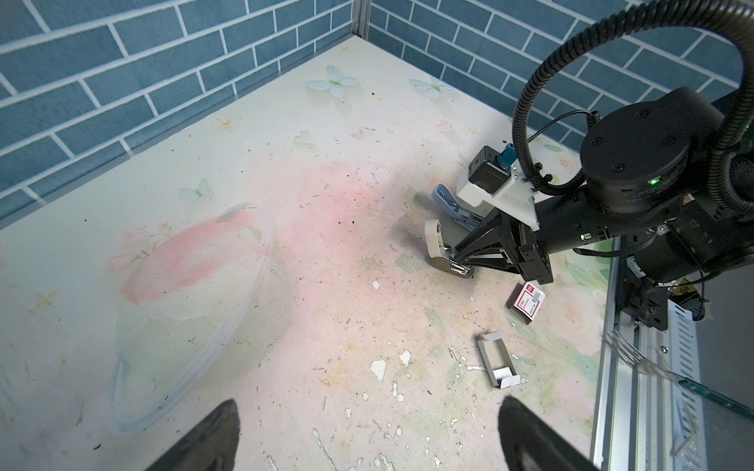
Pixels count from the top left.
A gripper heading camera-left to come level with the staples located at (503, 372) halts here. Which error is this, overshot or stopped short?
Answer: overshot
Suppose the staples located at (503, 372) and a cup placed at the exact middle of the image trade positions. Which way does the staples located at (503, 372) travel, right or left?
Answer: left
